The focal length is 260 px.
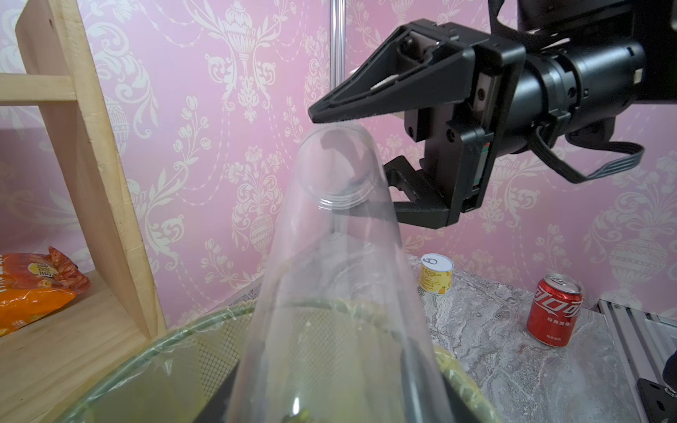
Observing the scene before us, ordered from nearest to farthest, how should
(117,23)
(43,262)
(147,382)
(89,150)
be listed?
(147,382), (89,150), (43,262), (117,23)

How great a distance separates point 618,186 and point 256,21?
0.833 m

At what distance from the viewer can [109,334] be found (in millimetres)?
256

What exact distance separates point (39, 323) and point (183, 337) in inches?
8.55

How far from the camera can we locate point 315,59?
74.2cm

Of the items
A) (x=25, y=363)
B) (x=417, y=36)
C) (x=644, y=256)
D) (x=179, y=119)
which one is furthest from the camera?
(x=644, y=256)

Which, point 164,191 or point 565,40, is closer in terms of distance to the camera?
point 565,40

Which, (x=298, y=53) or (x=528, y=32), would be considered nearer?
(x=528, y=32)

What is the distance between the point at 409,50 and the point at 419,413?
0.525 feet

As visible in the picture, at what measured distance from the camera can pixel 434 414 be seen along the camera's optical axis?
6.7 cm

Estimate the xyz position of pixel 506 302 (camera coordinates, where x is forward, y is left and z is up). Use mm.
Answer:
(613, -385, -195)

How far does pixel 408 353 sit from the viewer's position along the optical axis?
0.231 feet

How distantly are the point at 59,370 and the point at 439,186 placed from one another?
13.43 inches

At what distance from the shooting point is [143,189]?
455 millimetres

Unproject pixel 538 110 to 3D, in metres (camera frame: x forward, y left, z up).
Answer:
(0.151, -0.115, 0.055)

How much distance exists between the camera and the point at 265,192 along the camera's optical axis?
689 millimetres

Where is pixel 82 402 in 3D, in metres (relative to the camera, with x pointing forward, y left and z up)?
(0.141, 0.138, -0.096)

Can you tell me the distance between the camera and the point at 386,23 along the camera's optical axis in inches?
27.49

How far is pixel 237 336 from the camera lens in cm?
20.9

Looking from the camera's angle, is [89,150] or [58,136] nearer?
[89,150]

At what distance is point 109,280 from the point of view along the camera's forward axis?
306 mm

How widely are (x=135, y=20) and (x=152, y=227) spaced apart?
0.320 metres

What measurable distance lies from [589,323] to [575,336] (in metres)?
0.068
